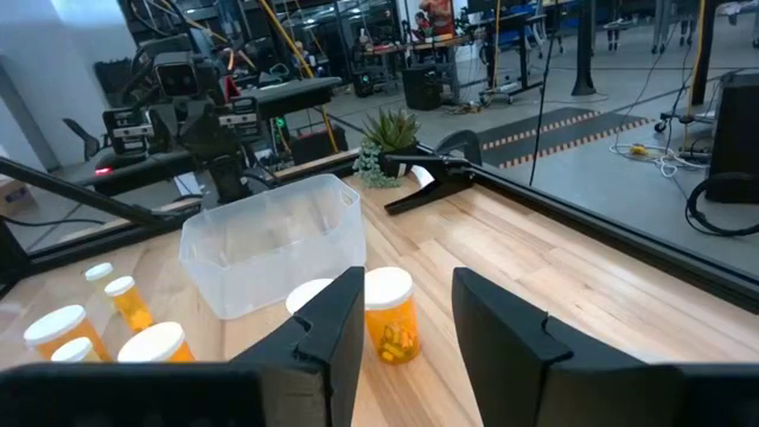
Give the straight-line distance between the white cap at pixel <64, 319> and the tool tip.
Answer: 15.2 inches.
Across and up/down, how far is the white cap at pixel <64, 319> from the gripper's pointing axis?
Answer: 11.7 inches to the left / 6.1 inches down.
